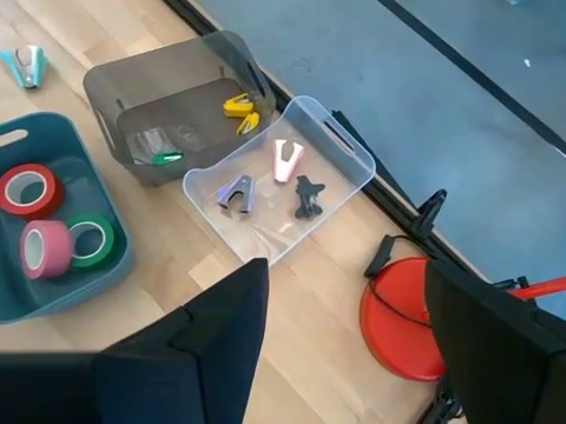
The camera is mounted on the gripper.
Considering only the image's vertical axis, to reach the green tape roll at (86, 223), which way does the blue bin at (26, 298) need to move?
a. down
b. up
b. up
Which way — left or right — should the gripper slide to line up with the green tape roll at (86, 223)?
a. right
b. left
b. left
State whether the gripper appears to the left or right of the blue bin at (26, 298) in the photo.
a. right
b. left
a. right
